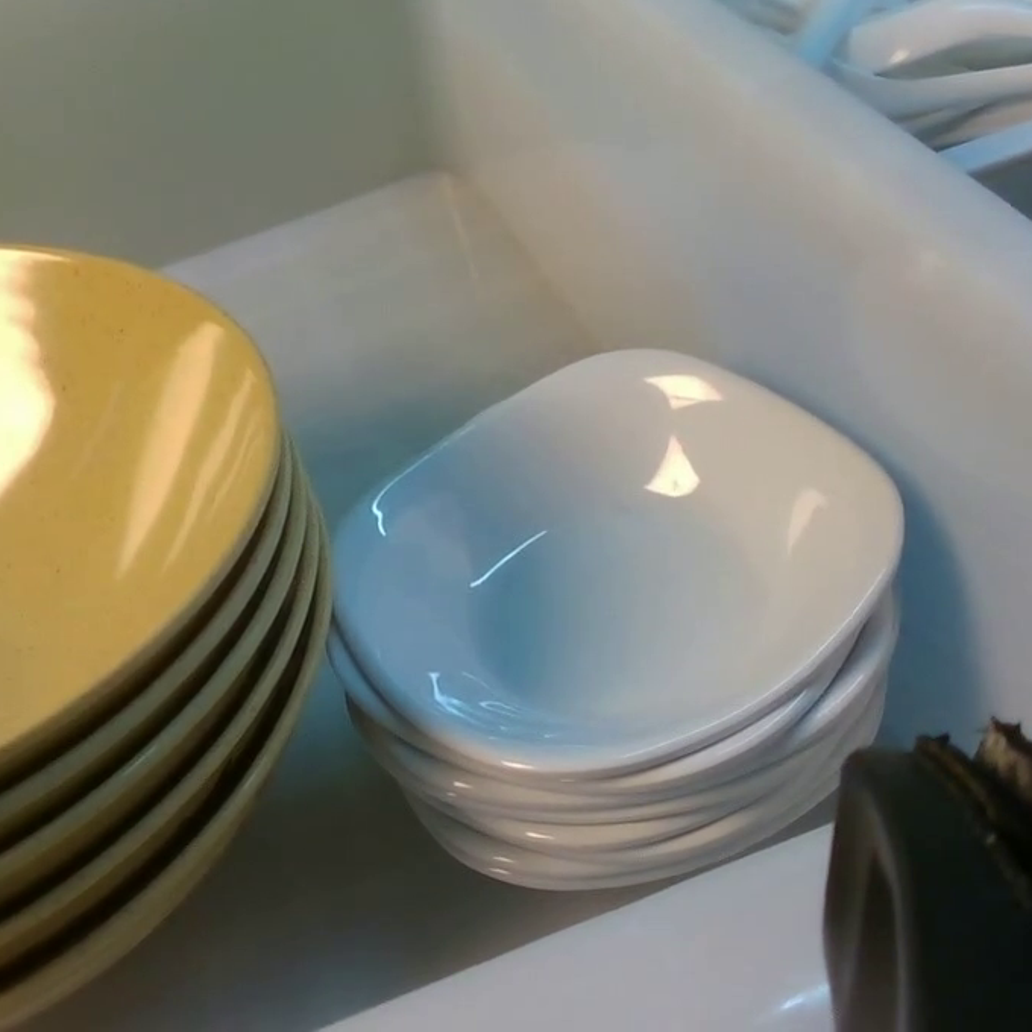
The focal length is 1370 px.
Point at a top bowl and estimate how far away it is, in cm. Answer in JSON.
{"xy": [613, 571], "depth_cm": 34.6}
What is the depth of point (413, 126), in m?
0.609
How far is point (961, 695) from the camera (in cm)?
32.3
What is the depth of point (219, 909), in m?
0.372
